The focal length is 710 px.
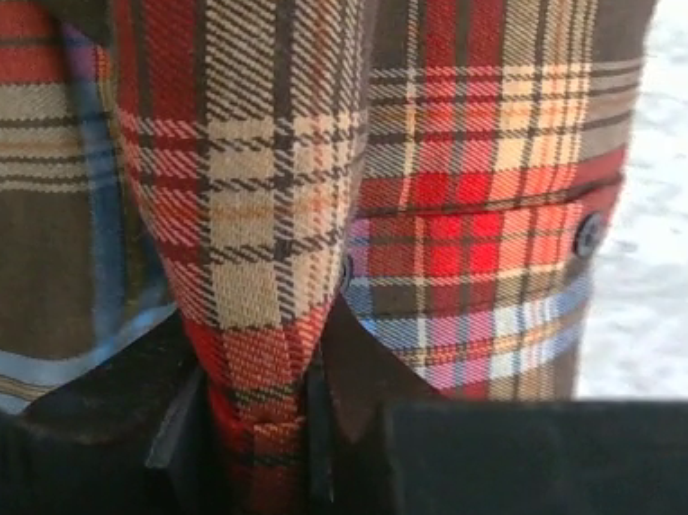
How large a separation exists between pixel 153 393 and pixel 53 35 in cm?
9.0

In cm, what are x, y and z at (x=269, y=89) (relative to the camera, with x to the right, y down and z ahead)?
(-0.8, -1.9, 7.8)

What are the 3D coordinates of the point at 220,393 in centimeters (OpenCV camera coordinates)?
(-1.7, 1.8, 9.5)

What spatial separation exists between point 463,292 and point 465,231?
0.049ft

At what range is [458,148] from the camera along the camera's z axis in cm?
15.1

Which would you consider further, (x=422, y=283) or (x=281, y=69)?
(x=422, y=283)

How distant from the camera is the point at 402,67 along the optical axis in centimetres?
14.2

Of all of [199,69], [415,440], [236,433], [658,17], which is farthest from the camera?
[658,17]

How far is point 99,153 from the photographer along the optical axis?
0.145m

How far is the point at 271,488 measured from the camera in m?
0.100

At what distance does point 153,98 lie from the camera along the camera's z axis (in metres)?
0.079

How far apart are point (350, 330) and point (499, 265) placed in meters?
0.072

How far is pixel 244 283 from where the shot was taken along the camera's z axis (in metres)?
0.088

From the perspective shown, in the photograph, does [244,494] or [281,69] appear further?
[244,494]

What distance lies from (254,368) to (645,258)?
0.869 ft

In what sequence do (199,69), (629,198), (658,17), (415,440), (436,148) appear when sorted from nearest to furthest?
(415,440), (199,69), (436,148), (658,17), (629,198)

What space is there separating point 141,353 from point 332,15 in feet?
0.164

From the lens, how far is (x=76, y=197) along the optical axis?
0.147 metres

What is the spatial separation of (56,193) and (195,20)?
8.5cm

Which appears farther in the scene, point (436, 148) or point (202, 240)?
point (436, 148)

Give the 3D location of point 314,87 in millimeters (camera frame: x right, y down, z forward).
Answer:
(-3, -20, 80)

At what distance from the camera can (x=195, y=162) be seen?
0.081 metres

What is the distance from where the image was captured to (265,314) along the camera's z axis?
0.090 m
